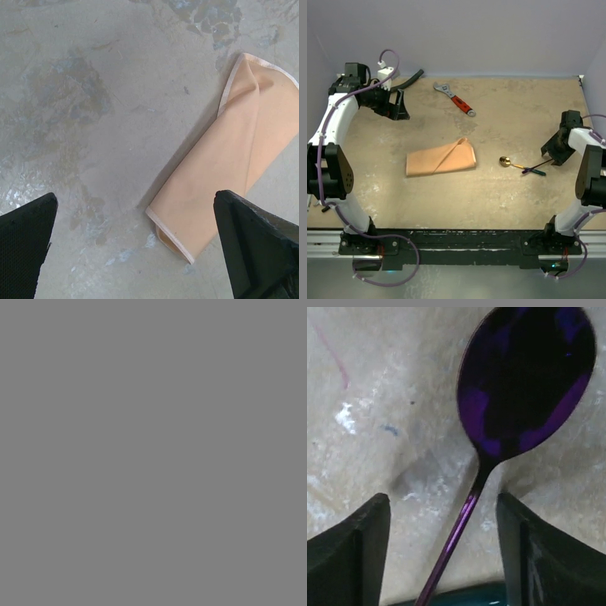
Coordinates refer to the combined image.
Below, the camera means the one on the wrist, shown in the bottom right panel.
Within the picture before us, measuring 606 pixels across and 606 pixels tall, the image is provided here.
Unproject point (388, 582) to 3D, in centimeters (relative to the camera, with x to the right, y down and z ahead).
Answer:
(-3.6, 6.8, 19.1)

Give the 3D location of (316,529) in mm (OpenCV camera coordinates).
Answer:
(-69, 36, 174)

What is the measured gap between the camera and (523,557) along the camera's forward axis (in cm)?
9.9

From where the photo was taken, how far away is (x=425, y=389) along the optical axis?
12.7cm

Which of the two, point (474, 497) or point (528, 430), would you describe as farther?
point (474, 497)

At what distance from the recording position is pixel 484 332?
113mm

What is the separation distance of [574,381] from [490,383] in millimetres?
27

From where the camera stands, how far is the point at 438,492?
0.15 m

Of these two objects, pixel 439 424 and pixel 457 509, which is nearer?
pixel 439 424

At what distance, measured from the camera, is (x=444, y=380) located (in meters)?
0.12

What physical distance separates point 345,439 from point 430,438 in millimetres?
34

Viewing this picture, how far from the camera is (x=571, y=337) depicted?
0.11 metres

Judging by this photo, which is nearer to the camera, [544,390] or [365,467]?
[544,390]

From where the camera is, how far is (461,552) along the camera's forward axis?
6.75 inches

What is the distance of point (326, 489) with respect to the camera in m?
0.16

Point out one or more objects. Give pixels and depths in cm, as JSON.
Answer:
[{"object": "purple spoon", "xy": [526, 371], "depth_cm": 11.7}]
